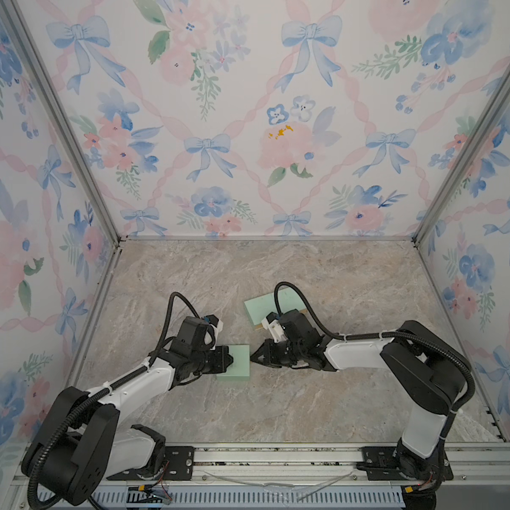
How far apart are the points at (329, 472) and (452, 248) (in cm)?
81.2
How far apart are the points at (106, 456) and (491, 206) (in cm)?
111.4
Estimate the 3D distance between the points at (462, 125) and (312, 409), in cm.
91.9
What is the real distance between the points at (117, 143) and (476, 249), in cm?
114.3
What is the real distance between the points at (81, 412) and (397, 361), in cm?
46.6
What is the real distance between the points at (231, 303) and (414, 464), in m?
0.633
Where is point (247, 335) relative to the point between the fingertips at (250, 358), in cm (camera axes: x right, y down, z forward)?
-0.7, -5.0, 7.4
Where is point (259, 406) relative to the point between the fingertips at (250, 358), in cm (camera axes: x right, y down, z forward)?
2.5, 11.3, -5.4
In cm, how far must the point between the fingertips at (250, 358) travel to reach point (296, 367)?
14.7
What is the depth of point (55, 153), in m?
0.903
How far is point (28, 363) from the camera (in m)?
0.779
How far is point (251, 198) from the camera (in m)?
1.139
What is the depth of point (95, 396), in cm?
45.6
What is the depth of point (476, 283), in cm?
96.3
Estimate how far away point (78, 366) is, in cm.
93.4
